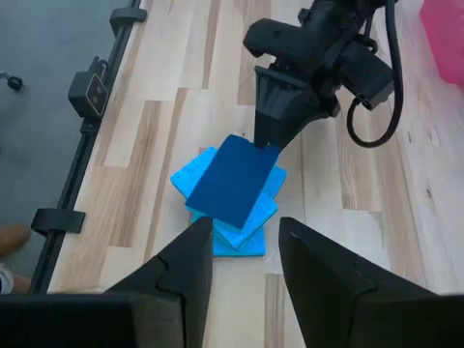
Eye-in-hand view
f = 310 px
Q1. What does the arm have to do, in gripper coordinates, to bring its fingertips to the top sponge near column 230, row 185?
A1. Right: 0.5 centimeters; down: 7.1 centimeters; forward: 20.8 centimeters

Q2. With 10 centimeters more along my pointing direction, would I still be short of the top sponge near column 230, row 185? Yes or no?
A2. Yes

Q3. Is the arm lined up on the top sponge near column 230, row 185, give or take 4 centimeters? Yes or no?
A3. No

